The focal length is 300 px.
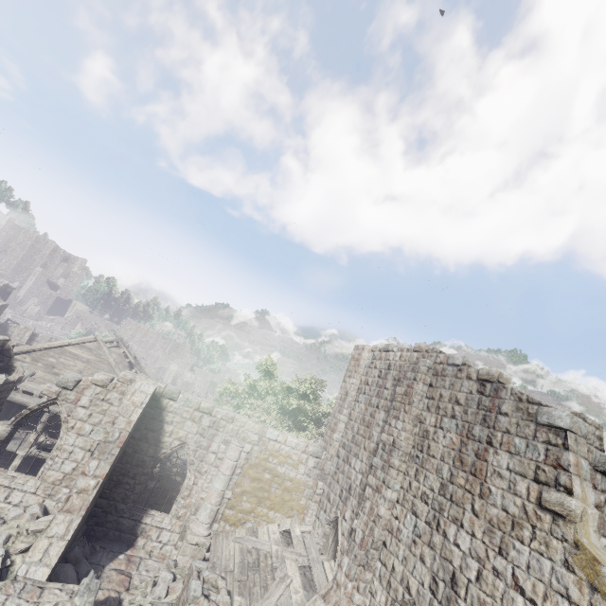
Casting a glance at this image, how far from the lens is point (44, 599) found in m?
7.64

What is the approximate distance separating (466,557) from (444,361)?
5996 mm

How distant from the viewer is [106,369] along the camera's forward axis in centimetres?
2011

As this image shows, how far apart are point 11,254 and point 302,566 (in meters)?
102

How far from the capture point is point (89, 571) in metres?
9.98

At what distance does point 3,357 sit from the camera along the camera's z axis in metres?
12.3

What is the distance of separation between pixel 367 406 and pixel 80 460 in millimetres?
12427

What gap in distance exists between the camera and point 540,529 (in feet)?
22.9

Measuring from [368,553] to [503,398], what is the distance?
697cm

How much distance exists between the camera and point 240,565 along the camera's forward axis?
11664 millimetres

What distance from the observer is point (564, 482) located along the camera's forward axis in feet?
22.9

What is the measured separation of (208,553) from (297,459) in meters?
5.10

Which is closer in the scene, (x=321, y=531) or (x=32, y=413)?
(x=32, y=413)

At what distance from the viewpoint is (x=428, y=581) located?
859cm

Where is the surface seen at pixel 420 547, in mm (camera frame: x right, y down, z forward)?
(3593, 7460, 9234)

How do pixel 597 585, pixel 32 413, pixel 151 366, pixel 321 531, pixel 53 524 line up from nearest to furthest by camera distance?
pixel 597 585
pixel 53 524
pixel 32 413
pixel 321 531
pixel 151 366

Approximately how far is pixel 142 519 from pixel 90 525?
1.81m

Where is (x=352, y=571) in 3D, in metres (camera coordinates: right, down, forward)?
(1.68, 9.09, 10.27)

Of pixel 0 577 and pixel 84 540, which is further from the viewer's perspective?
pixel 84 540

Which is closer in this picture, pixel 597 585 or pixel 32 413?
pixel 597 585

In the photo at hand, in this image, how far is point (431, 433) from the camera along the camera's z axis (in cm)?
1084

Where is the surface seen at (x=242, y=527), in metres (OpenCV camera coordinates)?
(-2.74, 10.24, 13.80)

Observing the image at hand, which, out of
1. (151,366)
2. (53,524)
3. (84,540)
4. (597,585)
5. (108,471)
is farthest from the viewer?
(151,366)
